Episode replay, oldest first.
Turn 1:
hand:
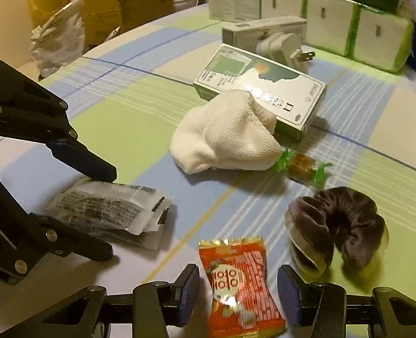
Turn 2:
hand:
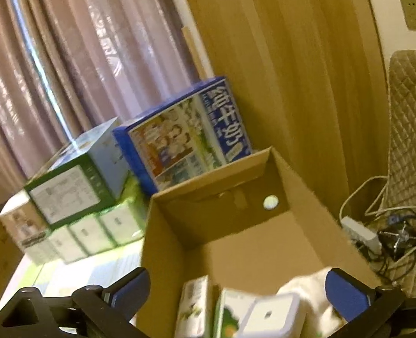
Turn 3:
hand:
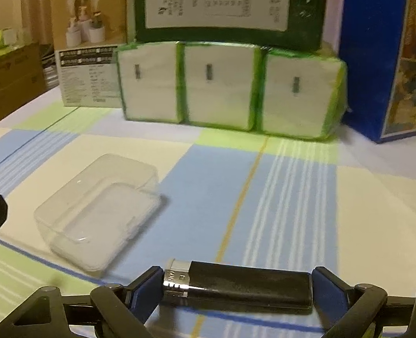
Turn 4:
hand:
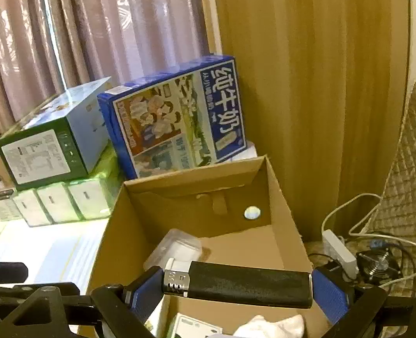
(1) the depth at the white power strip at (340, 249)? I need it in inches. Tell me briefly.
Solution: About 27.0 in from the camera.
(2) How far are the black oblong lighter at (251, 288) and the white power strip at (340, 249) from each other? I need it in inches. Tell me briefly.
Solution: About 26.1 in apart.
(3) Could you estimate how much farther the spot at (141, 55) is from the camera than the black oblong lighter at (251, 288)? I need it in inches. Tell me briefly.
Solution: Looks like 48.9 in.
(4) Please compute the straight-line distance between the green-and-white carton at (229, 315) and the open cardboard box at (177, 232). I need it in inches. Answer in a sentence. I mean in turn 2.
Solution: They're about 8.7 in apart.
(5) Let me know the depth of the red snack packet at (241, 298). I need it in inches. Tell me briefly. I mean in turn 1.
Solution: Depth: 5.0 in.
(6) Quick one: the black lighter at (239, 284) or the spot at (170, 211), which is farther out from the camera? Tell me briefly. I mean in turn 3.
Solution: Probably the spot at (170, 211).
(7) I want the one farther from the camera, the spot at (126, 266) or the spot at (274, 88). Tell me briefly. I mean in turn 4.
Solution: Looks like the spot at (274, 88).
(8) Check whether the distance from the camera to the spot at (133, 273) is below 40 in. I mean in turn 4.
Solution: Yes
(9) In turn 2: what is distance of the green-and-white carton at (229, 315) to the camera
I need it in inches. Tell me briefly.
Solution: Around 11.9 in.
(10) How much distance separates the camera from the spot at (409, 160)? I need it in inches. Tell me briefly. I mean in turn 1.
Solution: Roughly 9.1 in.
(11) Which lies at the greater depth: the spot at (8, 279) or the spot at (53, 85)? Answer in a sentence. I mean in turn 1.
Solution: The spot at (53, 85) is more distant.
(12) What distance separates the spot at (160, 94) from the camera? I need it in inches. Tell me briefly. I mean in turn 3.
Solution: About 12.9 in from the camera.
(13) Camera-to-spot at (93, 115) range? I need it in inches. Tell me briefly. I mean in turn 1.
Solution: 12.6 in from the camera.
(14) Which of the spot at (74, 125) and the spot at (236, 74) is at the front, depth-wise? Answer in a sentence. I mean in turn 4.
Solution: That would be the spot at (74, 125).
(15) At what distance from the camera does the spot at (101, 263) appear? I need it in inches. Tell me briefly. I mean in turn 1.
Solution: Approximately 7.0 in.
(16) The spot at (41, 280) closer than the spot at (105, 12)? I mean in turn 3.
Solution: Yes
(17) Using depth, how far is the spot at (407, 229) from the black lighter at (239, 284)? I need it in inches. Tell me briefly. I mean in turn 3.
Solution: Approximately 6.0 in.
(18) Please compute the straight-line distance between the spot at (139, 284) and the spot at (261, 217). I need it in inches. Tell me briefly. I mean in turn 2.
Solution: Close to 16.3 in.
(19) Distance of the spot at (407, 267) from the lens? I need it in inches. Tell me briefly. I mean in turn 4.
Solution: Approximately 23.4 in.
